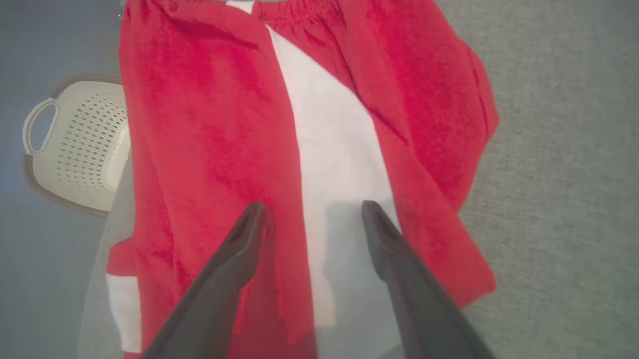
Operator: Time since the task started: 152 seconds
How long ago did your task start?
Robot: 152 seconds ago
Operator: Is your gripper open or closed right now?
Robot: It is open.
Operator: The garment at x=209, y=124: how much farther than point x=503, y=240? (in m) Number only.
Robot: 0.036
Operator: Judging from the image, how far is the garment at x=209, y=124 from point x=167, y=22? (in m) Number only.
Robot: 0.083
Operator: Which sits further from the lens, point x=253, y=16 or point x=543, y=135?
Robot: point x=253, y=16
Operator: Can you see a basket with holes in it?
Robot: Yes, there is a pale basket with holes at the left.
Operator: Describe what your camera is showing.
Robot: Two dark gripper fingers are over a red and white piece of clothing lying on a grey surface, with a pale perforated basket off to the left.
